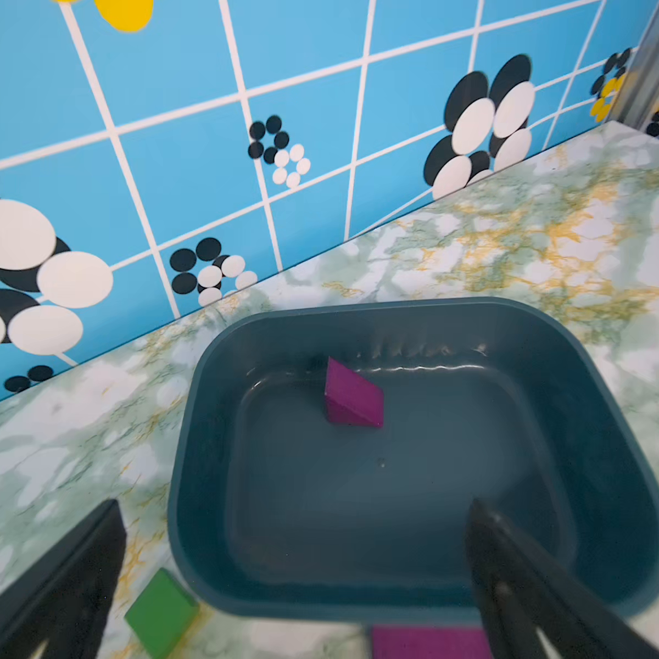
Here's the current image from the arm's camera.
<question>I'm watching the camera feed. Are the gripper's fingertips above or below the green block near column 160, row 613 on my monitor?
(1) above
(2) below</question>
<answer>(1) above</answer>
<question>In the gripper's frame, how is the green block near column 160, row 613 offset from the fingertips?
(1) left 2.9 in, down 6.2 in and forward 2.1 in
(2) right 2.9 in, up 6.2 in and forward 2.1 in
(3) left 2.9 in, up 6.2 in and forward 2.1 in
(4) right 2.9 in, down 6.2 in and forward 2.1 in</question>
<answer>(1) left 2.9 in, down 6.2 in and forward 2.1 in</answer>
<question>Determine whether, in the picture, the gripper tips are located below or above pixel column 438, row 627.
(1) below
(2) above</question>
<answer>(2) above</answer>
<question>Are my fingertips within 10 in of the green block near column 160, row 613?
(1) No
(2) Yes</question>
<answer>(2) Yes</answer>
